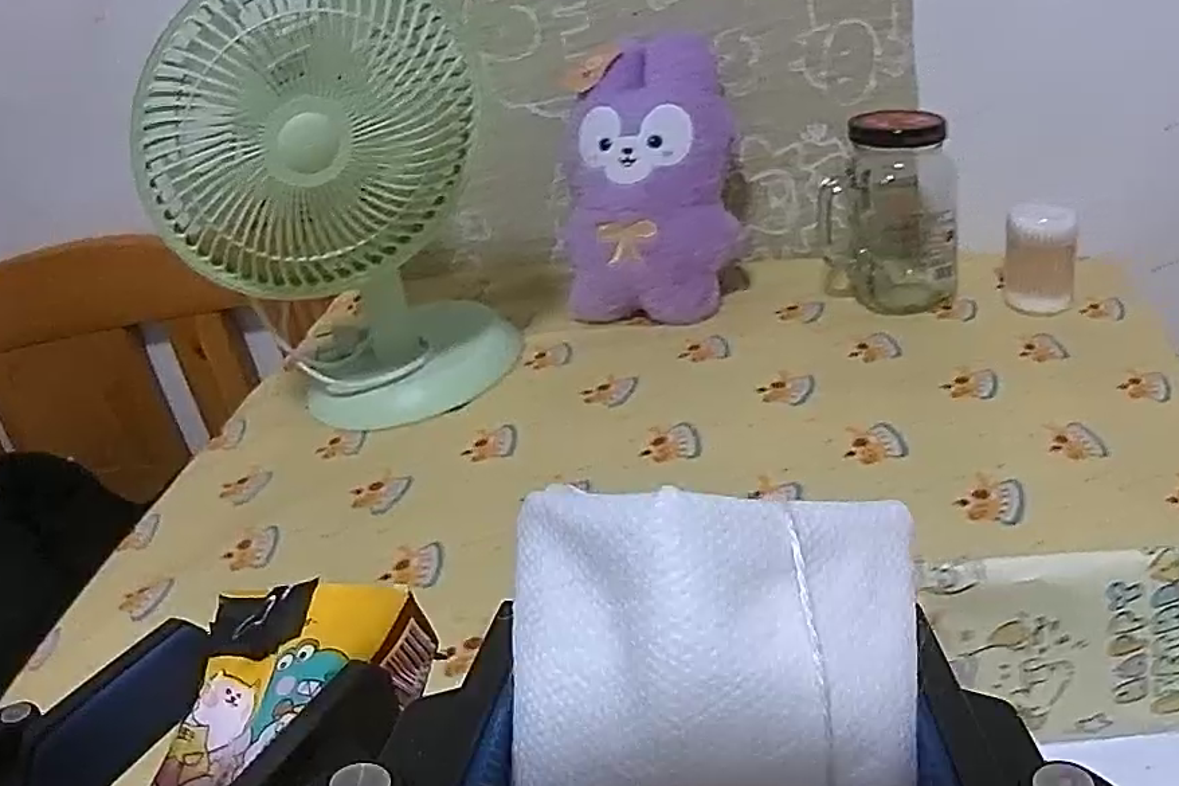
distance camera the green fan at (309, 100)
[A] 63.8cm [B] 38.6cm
[B] 38.6cm
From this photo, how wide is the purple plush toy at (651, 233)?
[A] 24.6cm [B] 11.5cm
[B] 11.5cm
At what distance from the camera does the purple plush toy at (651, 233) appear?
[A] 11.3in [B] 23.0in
[B] 23.0in
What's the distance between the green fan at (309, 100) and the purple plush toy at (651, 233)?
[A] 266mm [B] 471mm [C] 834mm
[A] 266mm
